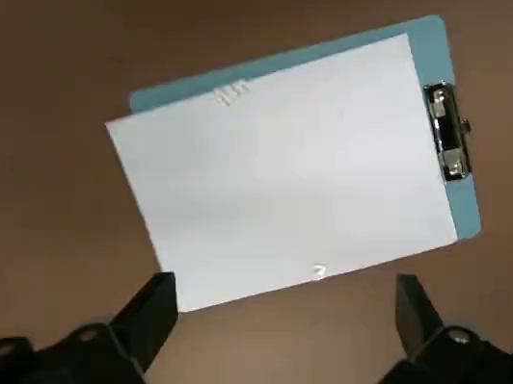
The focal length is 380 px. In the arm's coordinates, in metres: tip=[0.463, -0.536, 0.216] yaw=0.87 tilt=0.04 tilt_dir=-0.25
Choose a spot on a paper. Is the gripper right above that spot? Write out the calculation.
Paper: at (294, 176)
Going straight down, the gripper lands at: (299, 174)
Error right in the image ≈ -0.006 m
Error up in the image ≈ -0.002 m
Image right, in the arm's axes = (cos(yaw), sin(yaw)) = (cos(0.87), sin(0.87)) = (0.645, 0.764)
Image up, in the arm's axes = (-sin(yaw), cos(yaw)) = (-0.764, 0.645)
Move = error right × image right + error up × image up = -0.006 × (0.645, 0.764) + (-0.002) × (-0.764, 0.645) = (-0.002, -0.006) m
New position = tip + move = (0.463, -0.536) + (-0.002, -0.006) = (0.461, -0.542) m
Distance to move = √((-0.002)² + (-0.006)²) = 0.006 m
Lined up (within 0.02 m)? 0.006 < 0.02, so yes
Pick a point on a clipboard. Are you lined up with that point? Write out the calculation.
Clipboard: at (425, 32)
Going straight down, the gripper lands at: (299, 174)
Error right in the image ≈ 0.119 m
Error up in the image ≈ 0.134 m
Image right, in the arm's axes = (cos(yaw), sin(yaw)) = (cos(0.87), sin(0.87)) = (0.645, 0.764)
Image up, in the arm's axes = (-sin(yaw), cos(yaw)) = (-0.764, 0.645)
Move = error right × image right + error up × image up = 0.119 × (0.645, 0.764) + 0.134 × (-0.764, 0.645) = (-0.026, 0.177) m
New position = tip + move = (0.463, -0.536) + (-0.026, 0.177) = (0.437, -0.359) m
Distance to move = √((-0.026)² + 0.177²) = 0.179 m
Lined up (within 0.02 m)? 0.179 ≥ 0.02, so no
